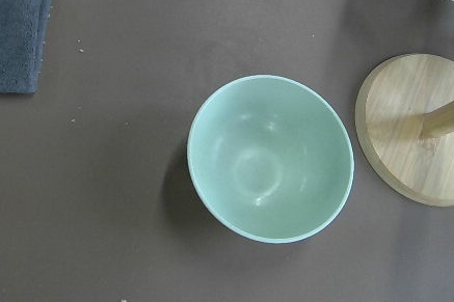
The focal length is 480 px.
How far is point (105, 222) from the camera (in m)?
0.399
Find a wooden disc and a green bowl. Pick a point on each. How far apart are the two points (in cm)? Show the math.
Wooden disc: at (446, 170), depth: about 44.3 cm
Green bowl: at (270, 151), depth: about 42.4 cm
Offset in the image plane: about 16.6 cm
Depth offset = 44.3 - 42.4 = 1.9 cm
Total distance = sqrt(offset in the image plane^2 + depth offset^2) = sqrt(16.6^2 + 1.9^2) = 16.7 cm
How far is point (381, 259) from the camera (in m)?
0.420
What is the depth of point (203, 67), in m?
0.456
